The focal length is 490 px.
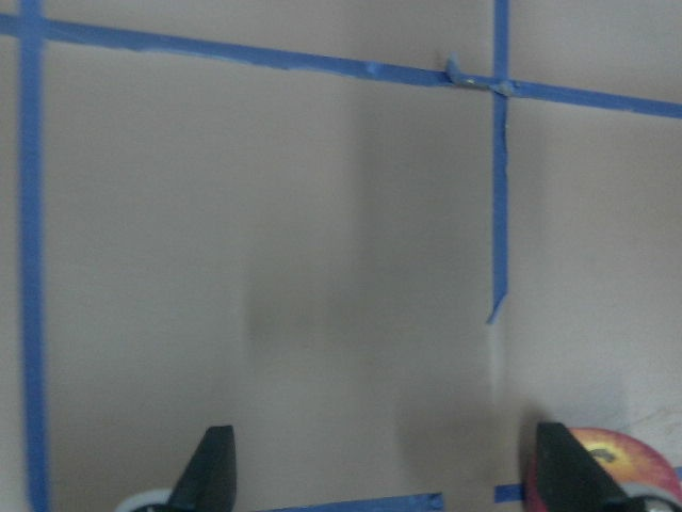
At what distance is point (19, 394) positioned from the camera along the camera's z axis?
0.229m

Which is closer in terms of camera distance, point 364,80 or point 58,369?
point 58,369

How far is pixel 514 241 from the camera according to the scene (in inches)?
11.51

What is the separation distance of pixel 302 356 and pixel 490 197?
0.142 meters

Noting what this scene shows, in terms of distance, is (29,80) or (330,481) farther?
(330,481)

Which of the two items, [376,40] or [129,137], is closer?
[129,137]

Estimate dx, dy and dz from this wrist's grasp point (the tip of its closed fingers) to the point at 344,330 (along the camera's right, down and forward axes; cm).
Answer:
(-1.2, -1.9, 10.6)

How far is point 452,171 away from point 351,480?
0.180 meters

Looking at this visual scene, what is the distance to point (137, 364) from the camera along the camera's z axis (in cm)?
24.1

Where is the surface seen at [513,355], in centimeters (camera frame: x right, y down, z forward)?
(10.0, 5.7, 29.1)

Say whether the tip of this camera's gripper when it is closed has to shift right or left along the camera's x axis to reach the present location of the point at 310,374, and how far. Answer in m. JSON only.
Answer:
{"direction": "left", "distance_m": 0.030}

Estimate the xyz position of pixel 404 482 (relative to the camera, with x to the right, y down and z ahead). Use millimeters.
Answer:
(34, 124, 274)

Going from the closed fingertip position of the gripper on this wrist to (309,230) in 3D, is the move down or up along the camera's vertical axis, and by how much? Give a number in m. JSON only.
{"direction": "up", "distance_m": 0.072}

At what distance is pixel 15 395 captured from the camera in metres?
0.229

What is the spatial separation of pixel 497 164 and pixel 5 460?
0.295 m

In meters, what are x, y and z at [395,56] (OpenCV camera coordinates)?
(0.029, -0.113, 0.276)

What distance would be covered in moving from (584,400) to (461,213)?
0.456ft

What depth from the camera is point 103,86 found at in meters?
0.239

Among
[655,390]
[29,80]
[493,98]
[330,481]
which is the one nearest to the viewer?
[29,80]

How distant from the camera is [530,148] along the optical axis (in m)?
0.296

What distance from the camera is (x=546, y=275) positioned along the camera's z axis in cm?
29.7

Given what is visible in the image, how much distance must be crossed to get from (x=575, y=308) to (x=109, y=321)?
0.862 feet

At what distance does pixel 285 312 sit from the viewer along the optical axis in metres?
0.259

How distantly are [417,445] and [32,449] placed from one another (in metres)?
0.193

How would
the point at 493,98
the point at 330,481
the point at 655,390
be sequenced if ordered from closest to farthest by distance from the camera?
the point at 330,481, the point at 493,98, the point at 655,390

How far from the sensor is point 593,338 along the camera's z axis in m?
0.304

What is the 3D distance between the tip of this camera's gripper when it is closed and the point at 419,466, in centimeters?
13.3
